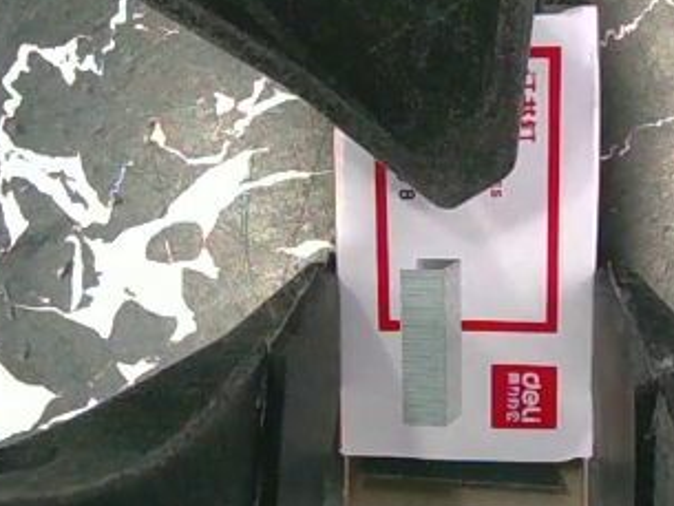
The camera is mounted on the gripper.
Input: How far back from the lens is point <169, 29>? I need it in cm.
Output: 15.3 cm
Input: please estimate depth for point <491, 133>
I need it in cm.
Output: 11.5 cm
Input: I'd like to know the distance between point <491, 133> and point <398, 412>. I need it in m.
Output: 0.048 m
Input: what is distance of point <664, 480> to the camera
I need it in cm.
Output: 7.5 cm
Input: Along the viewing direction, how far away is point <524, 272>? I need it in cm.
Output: 13.7 cm
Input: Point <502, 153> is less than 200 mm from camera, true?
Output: yes
